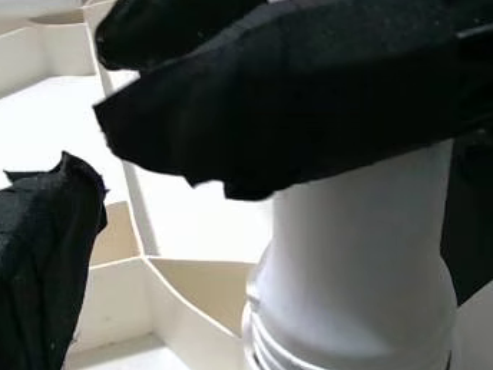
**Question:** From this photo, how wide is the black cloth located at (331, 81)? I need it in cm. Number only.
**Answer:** 2.1

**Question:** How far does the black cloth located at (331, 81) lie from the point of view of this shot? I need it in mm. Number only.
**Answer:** 62

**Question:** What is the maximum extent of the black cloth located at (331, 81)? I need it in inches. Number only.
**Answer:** 1.6

